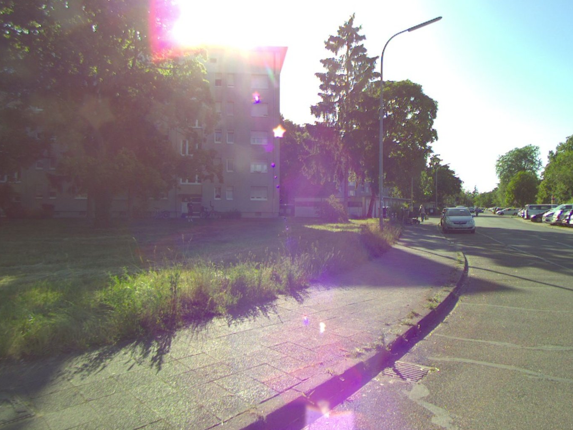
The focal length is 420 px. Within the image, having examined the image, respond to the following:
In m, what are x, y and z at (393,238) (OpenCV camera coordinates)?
(4.46, 0.92, 17.58)

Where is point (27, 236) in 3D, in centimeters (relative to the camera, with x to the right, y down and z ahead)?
(-1162, 93, 1869)

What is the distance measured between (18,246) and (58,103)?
1152cm

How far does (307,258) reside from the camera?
8.72 meters

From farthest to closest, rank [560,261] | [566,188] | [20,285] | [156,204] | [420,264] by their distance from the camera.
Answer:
1. [566,188]
2. [156,204]
3. [560,261]
4. [420,264]
5. [20,285]

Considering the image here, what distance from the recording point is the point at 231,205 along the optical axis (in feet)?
134

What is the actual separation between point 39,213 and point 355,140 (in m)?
26.5

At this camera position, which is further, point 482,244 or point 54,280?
point 482,244

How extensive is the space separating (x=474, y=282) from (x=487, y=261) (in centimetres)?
334

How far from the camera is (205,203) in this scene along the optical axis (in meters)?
40.3

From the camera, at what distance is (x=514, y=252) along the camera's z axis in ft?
45.8

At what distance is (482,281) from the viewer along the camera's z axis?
29.5 feet

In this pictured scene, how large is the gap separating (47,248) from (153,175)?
19.5ft

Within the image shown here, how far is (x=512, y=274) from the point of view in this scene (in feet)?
31.7

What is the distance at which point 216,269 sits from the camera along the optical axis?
775 centimetres

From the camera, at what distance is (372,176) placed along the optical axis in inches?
1332

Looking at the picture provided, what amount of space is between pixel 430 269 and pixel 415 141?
31.4 meters

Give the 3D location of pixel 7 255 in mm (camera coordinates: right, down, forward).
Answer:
(-7166, 995, 10715)

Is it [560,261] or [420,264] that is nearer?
[420,264]

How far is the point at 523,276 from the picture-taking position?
937 cm

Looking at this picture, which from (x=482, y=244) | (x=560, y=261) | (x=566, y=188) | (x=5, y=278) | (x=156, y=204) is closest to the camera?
(x=5, y=278)

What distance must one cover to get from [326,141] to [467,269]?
24328mm

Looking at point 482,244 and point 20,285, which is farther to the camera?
point 482,244
